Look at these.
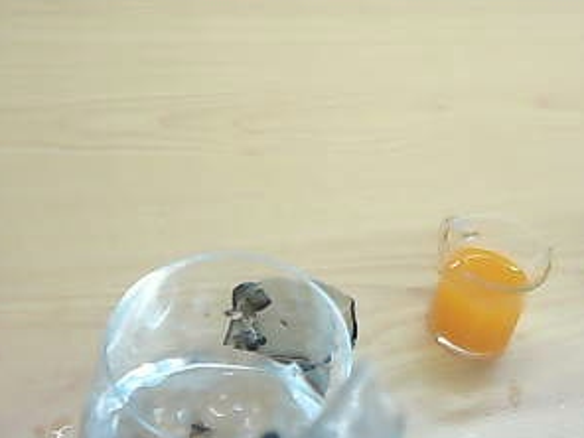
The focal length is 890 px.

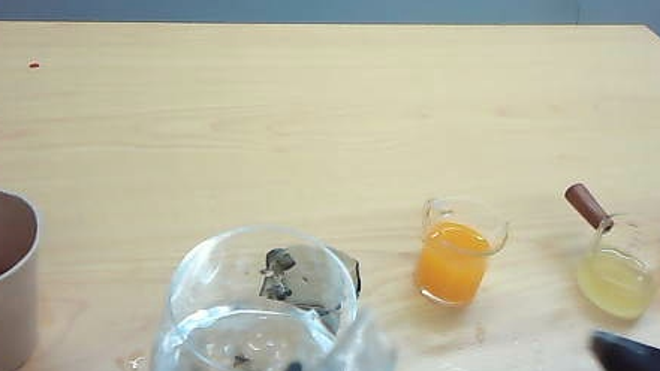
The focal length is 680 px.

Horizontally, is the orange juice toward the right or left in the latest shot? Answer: right
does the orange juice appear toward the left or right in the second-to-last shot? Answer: right
